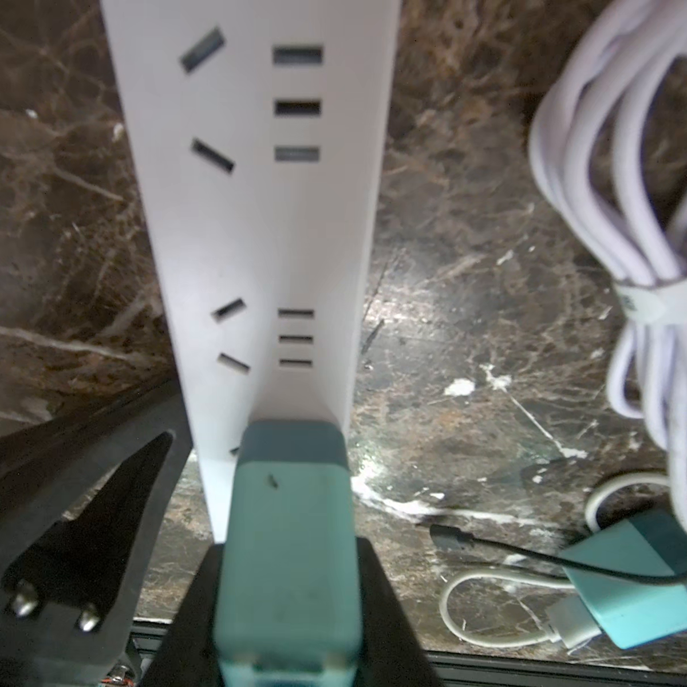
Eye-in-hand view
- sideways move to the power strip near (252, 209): 0.3 in to the left
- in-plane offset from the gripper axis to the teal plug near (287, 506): 0.0 in to the left; 1.0 in up
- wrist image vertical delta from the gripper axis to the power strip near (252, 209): 3.0 in up
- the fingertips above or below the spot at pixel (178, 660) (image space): above
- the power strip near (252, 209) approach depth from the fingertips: 0.3 in
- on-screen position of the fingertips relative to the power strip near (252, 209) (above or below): below
